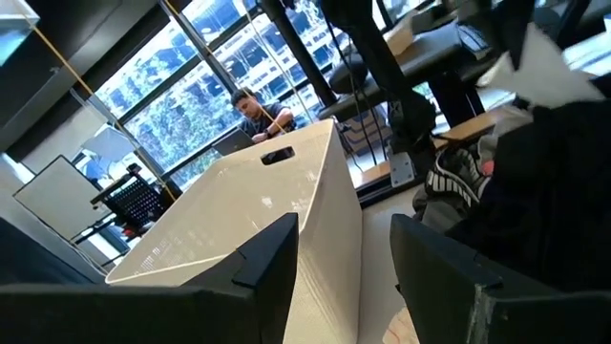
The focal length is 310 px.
Which is closer: the spot at pixel (347, 295), the spot at pixel (465, 228)?
1) the spot at pixel (347, 295)
2) the spot at pixel (465, 228)
Answer: 2) the spot at pixel (465, 228)
From the camera's point of view, is the spot at pixel (62, 208) more than 5.2 m away?
1) No
2) Yes
Answer: 1) No
depth from camera for the spot at pixel (128, 152)
1) 5.1 m
2) 3.4 m
Answer: 2) 3.4 m
